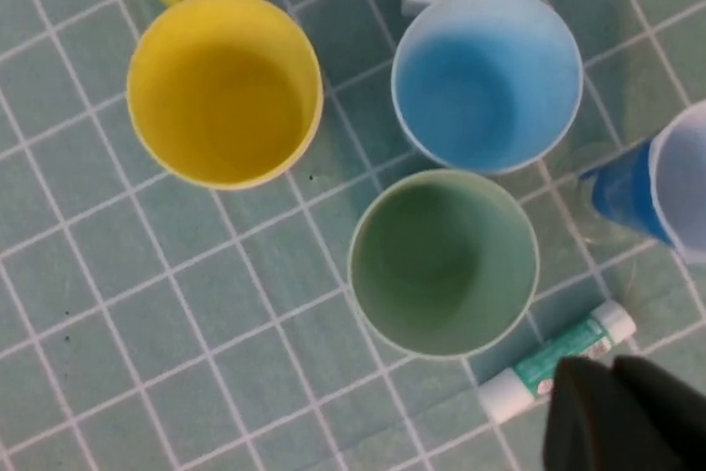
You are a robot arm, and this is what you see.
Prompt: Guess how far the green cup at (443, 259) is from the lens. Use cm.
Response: 37.5 centimetres

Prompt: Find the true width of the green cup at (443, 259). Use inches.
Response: 3.1 inches

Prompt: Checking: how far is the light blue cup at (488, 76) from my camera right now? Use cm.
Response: 37.3 centimetres

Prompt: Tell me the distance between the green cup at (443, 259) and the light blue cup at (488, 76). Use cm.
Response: 9.3 centimetres

